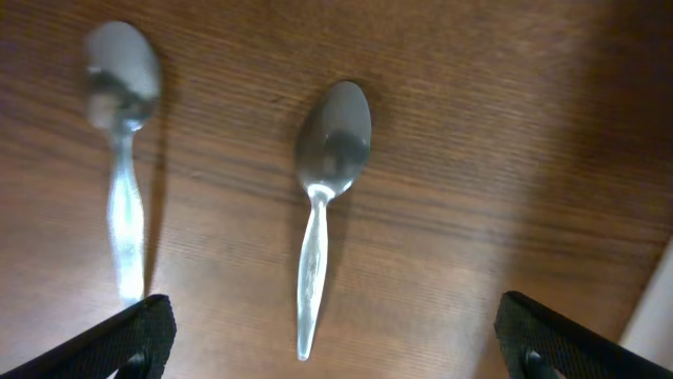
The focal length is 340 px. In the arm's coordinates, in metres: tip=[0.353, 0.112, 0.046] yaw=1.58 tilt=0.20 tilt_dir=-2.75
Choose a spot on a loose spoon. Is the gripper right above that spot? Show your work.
Loose spoon: at (328, 190)
Going straight down, the gripper lands at: (345, 233)
Gap right in the image ≈ -0.007 m
Gap up in the image ≈ 0.021 m
Image right, in the arm's axes = (cos(yaw), sin(yaw)) = (cos(1.58), sin(1.58)) = (-0.009, 1.000)
Image up, in the arm's axes = (-sin(yaw), cos(yaw)) = (-1.000, -0.009)
Move = gap right * image right + gap up * image up = -0.007 * (-0.009, 1.000) + 0.021 * (-1.000, -0.009) = (-0.021, -0.007) m
Goal = tip + move = (0.353, 0.112) + (-0.021, -0.007) = (0.332, 0.105) m
Length of the move = sqrt((-0.021)^2 + (-0.007)^2) = 0.022 m
Lined up (within 0.02 m)? 0.022 >= 0.02, so no
